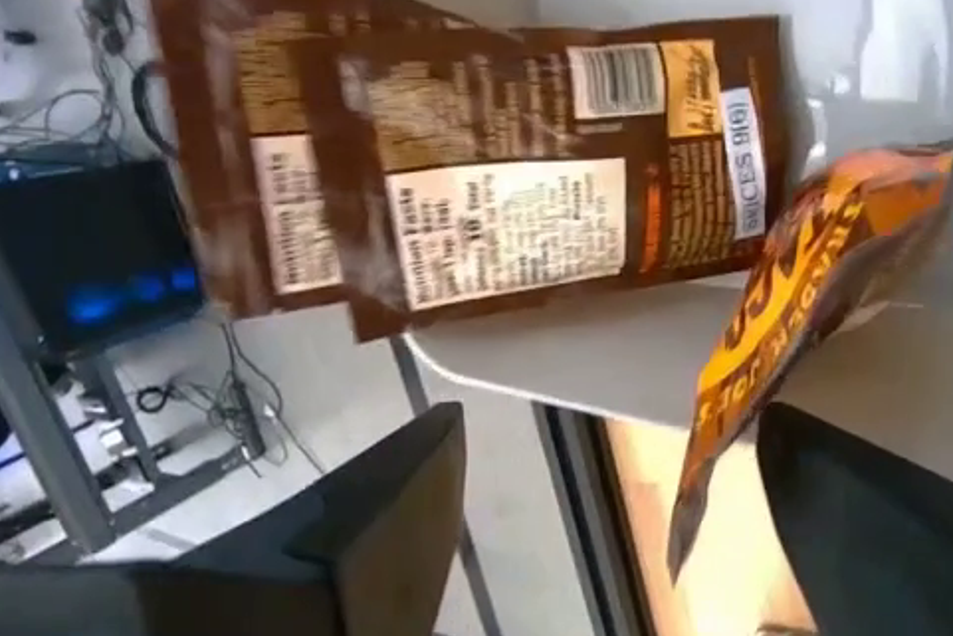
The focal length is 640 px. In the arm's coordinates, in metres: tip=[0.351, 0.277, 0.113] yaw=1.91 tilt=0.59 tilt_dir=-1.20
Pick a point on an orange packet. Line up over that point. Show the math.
Orange packet: at (797, 308)
Spot straight below the gripper: (797, 271)
Gap right in the image ≈ 0.022 m
Gap up in the image ≈ 0.021 m, ignoring height (the point only appears below the landing spot because of the viewpoint)
Image right, in the arm's axes = (cos(yaw), sin(yaw)) = (cos(1.91), sin(1.91)) = (-0.333, 0.943)
Image up, in the arm's axes = (-sin(yaw), cos(yaw)) = (-0.943, -0.333)
Move = gap right × image right + gap up × image up = 0.022 × (-0.333, 0.943) + 0.021 × (-0.943, -0.333) = (-0.027, 0.014) m
New position = tip + move = (0.351, 0.277) + (-0.027, 0.014) = (0.324, 0.291) m
Distance to move = √((-0.027)² + 0.014²) = 0.030 m
Lined up before moving (within 0.02 m)? 0.030 ≥ 0.02, so no
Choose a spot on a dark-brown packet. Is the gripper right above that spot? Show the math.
Dark-brown packet: at (502, 149)
Spot straight below the gripper: (797, 271)
Gap right in the image ≈ -0.060 m
Gap up in the image ≈ 0.038 m
Image right, in the arm's axes = (cos(yaw), sin(yaw)) = (cos(1.91), sin(1.91)) = (-0.333, 0.943)
Image up, in the arm's axes = (-sin(yaw), cos(yaw)) = (-0.943, -0.333)
Move = gap right × image right + gap up × image up = -0.060 × (-0.333, 0.943) + 0.038 × (-0.943, -0.333) = (-0.016, -0.069) m
New position = tip + move = (0.351, 0.277) + (-0.016, -0.069) = (0.335, 0.208) m
Distance to move = √((-0.016)² + (-0.069)²) = 0.071 m
Lined up (within 0.02 m)? 0.071 ≥ 0.02, so no
